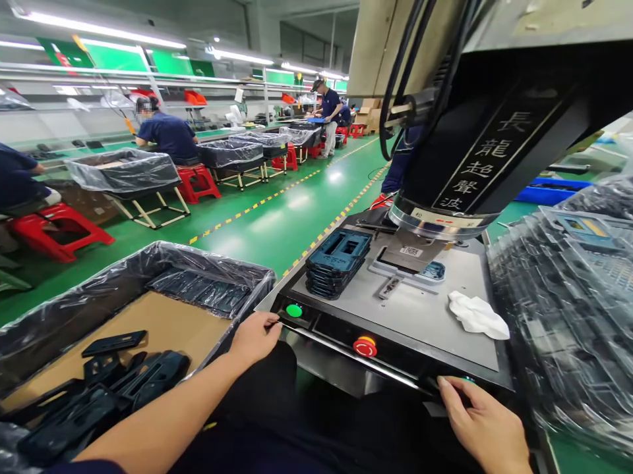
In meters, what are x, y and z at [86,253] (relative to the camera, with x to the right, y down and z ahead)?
(-2.023, 0.188, 1.596)

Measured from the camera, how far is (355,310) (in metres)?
0.424

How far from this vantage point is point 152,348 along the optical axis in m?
0.565

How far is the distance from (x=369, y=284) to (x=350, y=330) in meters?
0.132

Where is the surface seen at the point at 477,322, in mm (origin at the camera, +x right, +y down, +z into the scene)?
(286, 204, 408)

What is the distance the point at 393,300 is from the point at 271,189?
2.583 m

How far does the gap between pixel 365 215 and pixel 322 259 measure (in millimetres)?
464

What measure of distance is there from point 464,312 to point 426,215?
0.911ft

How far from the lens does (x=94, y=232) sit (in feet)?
4.927

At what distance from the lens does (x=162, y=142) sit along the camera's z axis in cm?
181.3

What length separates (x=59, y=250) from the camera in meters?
1.466

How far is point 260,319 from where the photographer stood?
1.326ft

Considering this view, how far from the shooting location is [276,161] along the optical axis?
3302 millimetres

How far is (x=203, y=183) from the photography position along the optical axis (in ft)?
7.534

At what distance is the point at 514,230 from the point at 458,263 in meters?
0.173

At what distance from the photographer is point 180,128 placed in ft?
5.784

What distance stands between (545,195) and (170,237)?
96.76 inches

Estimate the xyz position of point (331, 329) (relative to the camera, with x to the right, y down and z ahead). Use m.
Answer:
(0.029, 0.246, 0.423)
